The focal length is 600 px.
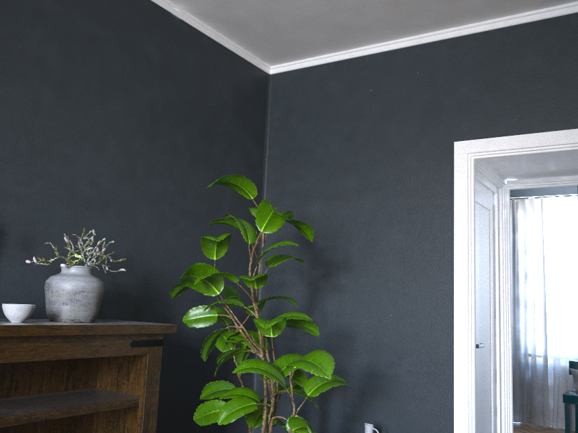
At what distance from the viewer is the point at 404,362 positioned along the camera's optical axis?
3516 mm

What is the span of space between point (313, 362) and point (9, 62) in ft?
6.02

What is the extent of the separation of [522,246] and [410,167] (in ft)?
15.0

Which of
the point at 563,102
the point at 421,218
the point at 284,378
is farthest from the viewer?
the point at 421,218

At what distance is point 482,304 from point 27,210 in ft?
9.02

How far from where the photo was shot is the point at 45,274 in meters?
2.69

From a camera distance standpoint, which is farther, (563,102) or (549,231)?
(549,231)

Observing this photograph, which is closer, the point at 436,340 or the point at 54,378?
the point at 54,378

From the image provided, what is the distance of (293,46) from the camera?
13.1 ft

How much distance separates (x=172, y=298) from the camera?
323 cm

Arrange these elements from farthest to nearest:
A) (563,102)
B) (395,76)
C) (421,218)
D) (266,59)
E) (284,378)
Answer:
1. (266,59)
2. (395,76)
3. (421,218)
4. (563,102)
5. (284,378)

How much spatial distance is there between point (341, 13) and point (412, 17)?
0.42 m

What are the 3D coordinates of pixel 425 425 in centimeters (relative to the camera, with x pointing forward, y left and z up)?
(340, -77, -118)

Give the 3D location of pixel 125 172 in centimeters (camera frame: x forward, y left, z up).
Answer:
(313, 86, 23)

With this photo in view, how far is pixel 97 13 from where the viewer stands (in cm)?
300

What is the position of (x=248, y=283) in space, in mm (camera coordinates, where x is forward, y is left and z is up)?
(2829, 195, -319)

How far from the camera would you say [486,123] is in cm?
347

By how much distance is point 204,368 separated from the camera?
3.61m

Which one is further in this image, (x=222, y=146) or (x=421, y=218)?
(x=222, y=146)

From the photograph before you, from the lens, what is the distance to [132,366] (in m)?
2.76

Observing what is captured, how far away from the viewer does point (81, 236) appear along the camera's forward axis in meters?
2.61

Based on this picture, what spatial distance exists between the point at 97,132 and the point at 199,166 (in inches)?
31.3

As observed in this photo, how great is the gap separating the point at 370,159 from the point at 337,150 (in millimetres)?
253
